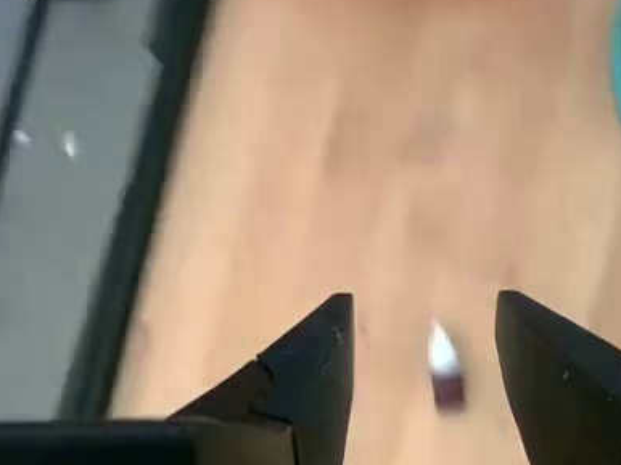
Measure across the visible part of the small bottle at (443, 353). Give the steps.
True size: about 5.3 cm
Edges: (438, 321), (452, 410)
Size in pixels = sqrt((452 - 438)^2 + (410 - 321)^2) = 90 px
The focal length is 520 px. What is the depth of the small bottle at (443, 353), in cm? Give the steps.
Distance from the camera = focal length * true size / size in pixels = 520 * 5.3 / 90 = 30.6 cm
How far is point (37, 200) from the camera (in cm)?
141.5
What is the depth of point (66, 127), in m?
1.415
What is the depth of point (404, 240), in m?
0.333
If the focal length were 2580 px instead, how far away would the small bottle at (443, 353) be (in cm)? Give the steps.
Distance from the camera = focal length * true size / size in pixels = 2580 * 5.3 / 90 = 151.9 cm
